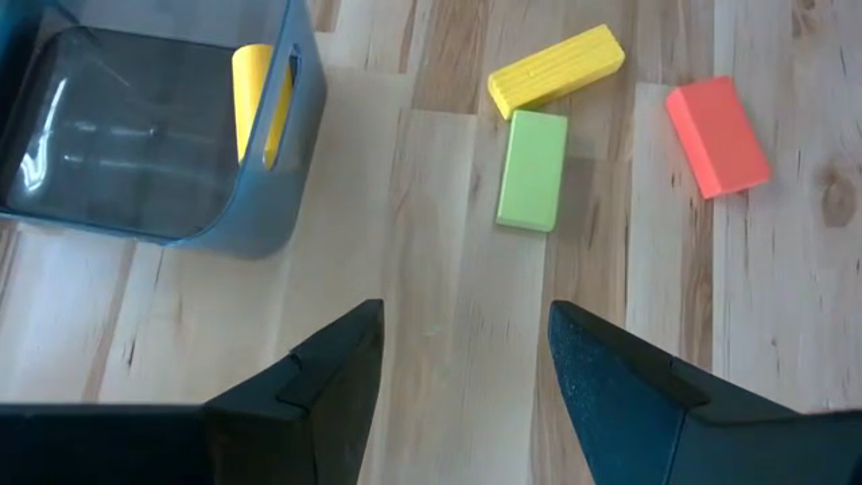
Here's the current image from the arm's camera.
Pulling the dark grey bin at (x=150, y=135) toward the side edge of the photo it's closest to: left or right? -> Left.
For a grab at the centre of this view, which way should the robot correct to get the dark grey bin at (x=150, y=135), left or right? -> Left.
